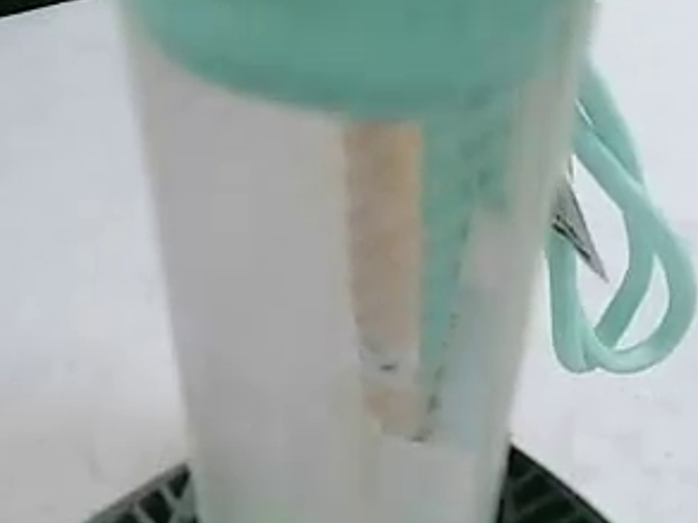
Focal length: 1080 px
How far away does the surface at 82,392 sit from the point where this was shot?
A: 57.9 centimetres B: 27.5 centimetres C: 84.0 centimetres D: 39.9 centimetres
B: 27.5 centimetres

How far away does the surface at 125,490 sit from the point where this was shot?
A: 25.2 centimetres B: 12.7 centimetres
A: 25.2 centimetres

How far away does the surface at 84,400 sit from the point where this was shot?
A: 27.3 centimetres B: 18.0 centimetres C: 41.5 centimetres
A: 27.3 centimetres

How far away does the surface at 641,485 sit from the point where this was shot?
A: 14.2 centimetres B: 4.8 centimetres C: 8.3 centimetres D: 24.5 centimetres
D: 24.5 centimetres

